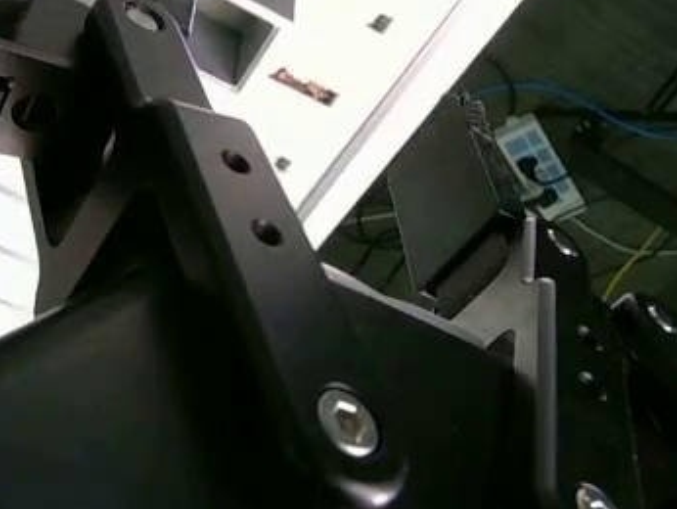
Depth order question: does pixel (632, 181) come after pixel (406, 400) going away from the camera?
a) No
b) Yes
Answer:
b
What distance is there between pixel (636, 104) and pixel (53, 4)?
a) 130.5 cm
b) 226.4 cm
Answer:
a
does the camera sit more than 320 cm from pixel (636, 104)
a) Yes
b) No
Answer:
b
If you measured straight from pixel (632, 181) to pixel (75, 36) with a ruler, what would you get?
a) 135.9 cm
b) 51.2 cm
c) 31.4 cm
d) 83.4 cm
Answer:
a
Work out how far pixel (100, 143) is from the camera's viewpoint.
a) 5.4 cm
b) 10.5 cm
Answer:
b
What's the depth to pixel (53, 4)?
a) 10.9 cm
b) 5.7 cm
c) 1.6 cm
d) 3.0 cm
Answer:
a
